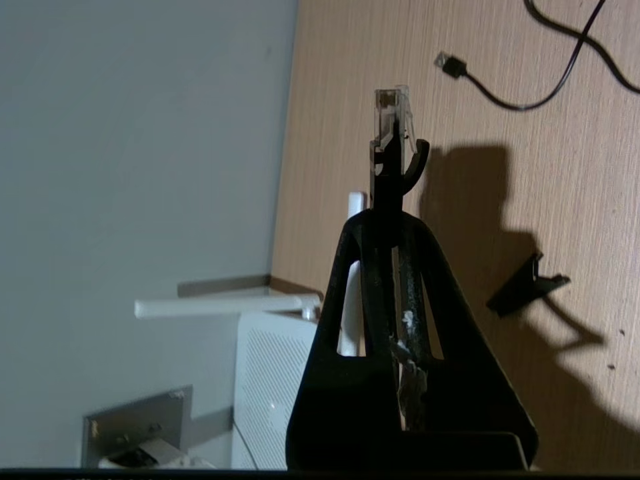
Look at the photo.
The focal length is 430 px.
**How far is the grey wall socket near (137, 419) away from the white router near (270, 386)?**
13.2 centimetres

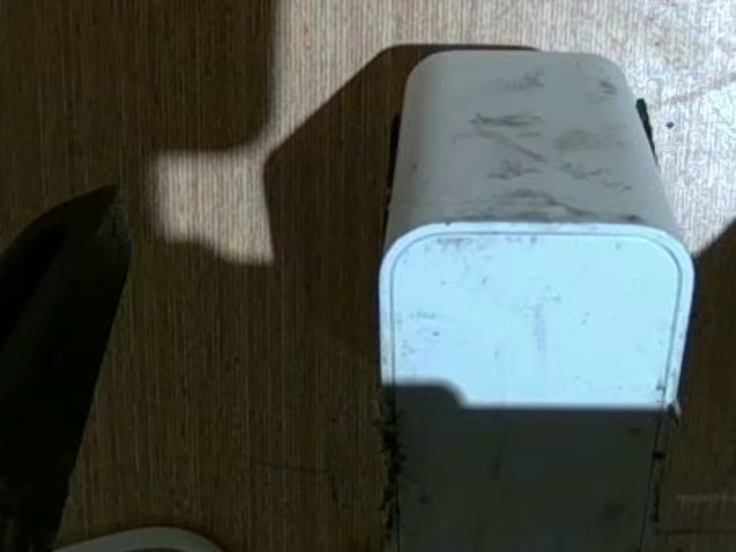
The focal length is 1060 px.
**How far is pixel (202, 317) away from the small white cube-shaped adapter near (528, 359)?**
7.0 centimetres

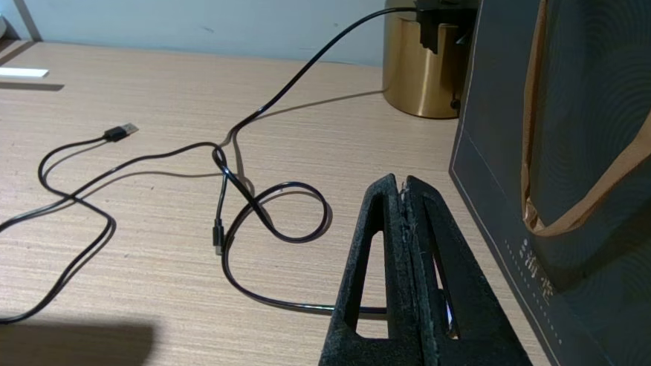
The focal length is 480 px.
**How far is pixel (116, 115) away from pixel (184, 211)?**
19.4 centimetres

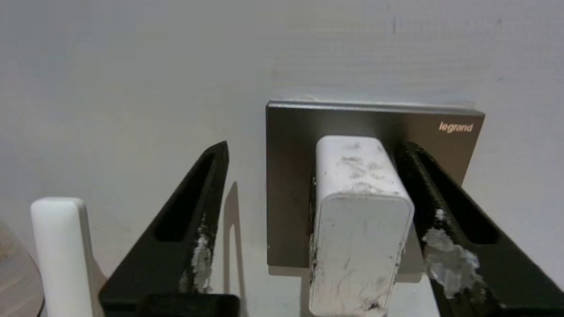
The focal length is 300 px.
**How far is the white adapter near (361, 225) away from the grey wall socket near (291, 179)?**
5.4 centimetres

